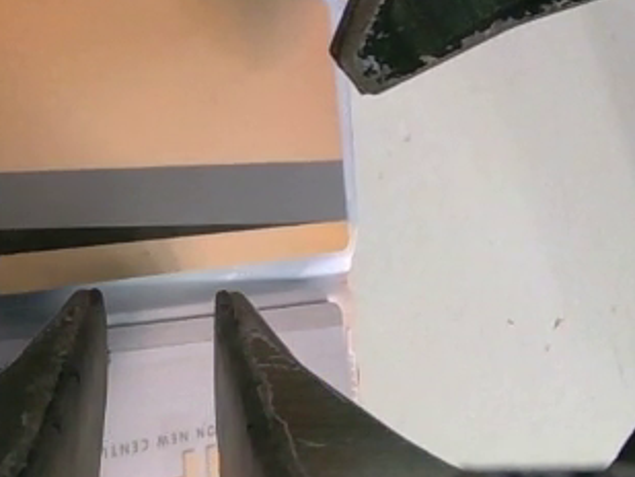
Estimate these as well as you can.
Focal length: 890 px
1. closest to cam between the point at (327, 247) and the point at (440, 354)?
Comparing the point at (327, 247) with the point at (440, 354), the nearer to the camera is the point at (327, 247).
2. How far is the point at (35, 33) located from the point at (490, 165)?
Measured in 3D, the distance from the point at (35, 33) to the point at (490, 165) is 5.8 inches.
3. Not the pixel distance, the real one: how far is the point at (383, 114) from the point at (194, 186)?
distance from the point at (383, 114) to the point at (194, 186) is roughly 2.9 inches
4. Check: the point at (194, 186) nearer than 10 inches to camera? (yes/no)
Yes
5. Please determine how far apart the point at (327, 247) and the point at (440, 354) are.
Between the point at (327, 247) and the point at (440, 354), the distance is 2.4 inches.
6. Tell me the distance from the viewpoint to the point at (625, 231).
Along the camera's viewing axis, the point at (625, 231) is 12.2 inches out.
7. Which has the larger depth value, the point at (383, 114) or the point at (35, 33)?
Of the point at (383, 114) and the point at (35, 33), the camera is farther from the point at (383, 114).
